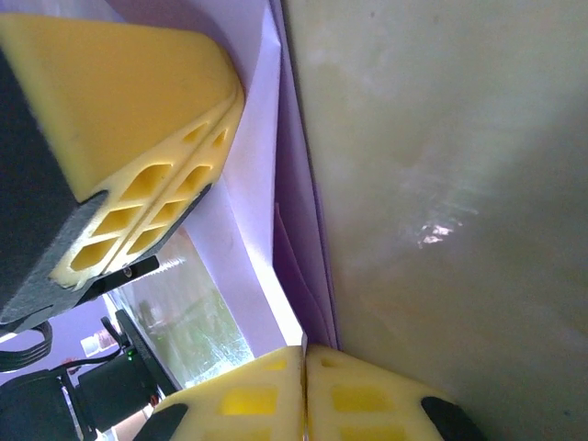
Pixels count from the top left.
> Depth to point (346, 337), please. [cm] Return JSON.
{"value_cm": 8.3}
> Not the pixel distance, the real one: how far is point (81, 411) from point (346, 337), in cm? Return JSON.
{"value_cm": 36.8}
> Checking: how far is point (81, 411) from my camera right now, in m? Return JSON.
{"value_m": 0.337}
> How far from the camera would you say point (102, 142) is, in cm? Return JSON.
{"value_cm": 6.1}
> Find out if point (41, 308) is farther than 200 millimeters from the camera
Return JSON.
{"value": false}
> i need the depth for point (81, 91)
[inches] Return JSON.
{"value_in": 2.4}
